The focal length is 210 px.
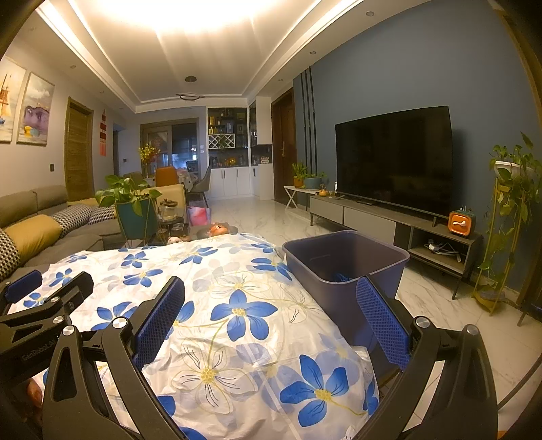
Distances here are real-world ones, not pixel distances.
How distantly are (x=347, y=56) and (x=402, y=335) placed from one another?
2821 millimetres

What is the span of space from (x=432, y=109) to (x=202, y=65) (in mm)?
3316

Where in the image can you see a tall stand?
(515, 233)

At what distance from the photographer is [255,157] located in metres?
4.749

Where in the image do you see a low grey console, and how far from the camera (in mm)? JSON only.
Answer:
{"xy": [369, 217], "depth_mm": 1607}

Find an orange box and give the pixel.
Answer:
(461, 223)

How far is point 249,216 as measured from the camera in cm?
324.1

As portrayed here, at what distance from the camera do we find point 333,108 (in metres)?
2.338

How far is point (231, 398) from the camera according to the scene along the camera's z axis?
6.62 inches

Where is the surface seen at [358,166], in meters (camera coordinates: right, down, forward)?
(0.883, -0.562, 1.937)

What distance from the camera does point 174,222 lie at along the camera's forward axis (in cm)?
108.1

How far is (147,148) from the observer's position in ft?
9.977

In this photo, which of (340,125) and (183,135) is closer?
(340,125)

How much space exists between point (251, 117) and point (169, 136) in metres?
2.027

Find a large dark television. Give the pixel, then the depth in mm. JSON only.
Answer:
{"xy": [395, 159], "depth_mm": 1497}

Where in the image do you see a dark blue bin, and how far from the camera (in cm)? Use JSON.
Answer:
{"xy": [342, 261], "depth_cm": 54.9}

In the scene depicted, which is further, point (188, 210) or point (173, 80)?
point (173, 80)

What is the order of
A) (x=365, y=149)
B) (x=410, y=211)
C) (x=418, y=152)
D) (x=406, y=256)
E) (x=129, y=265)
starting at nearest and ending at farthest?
(x=406, y=256)
(x=129, y=265)
(x=418, y=152)
(x=410, y=211)
(x=365, y=149)

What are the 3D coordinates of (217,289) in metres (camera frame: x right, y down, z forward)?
(-0.091, 0.114, 0.334)

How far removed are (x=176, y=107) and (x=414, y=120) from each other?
4.712 m

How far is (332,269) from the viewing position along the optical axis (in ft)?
1.783

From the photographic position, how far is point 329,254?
0.536 meters
